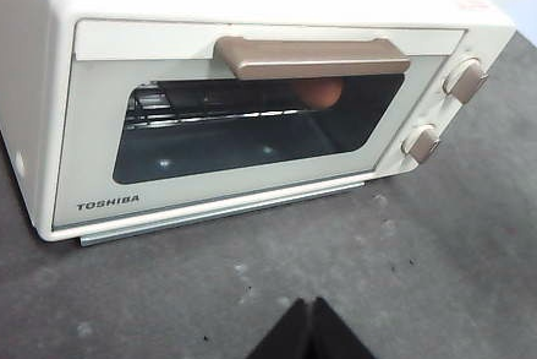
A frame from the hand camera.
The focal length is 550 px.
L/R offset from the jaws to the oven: Left 0.039 m
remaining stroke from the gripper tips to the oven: 0.201 m
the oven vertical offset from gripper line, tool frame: Up 0.028 m
